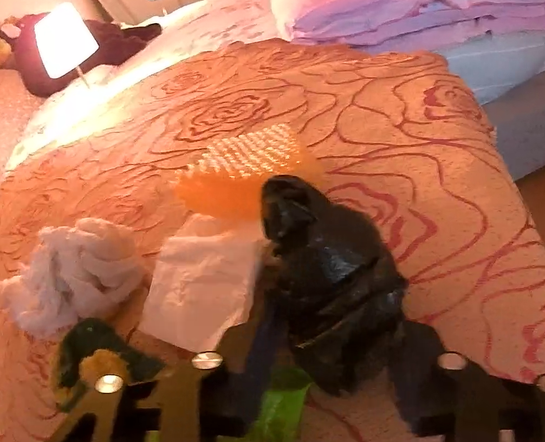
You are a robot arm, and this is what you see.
> what depth is the spot at (114, 351) at
Measure in millimeters. Reply in plain English.
The distance between the camera and the spot at (114, 351) comes out to 113 mm.
> distance from camera to the spot at (141, 335)? Measure in millimeters. Reply in plain English.
The camera sees the spot at (141, 335) at a depth of 150 mm.
> I'd like the distance from the camera to the spot at (426, 78). Measure in millimeters. Reply in plain English.
The spot at (426, 78) lies at roughly 216 mm from the camera.
> what depth is the spot at (462, 299) at
Measure in millimeters. Reply in plain English.
Judging by eye, the spot at (462, 299) is 111 mm from the camera.
> Along the viewing direction, how far away is the spot at (477, 347)? Measure in millimeters. Reply in plain English.
The spot at (477, 347) is at a depth of 98 mm.
> Tell me the distance from the viewpoint to the spot at (482, 115). Measure in millimeters. Reply in plain English.
In camera coordinates, the spot at (482, 115) has a depth of 203 mm.
> I want to know how far the spot at (348, 243) is from the camera. Measure in millimeters. Reply in plain English.
The spot at (348, 243) sits 97 mm from the camera.
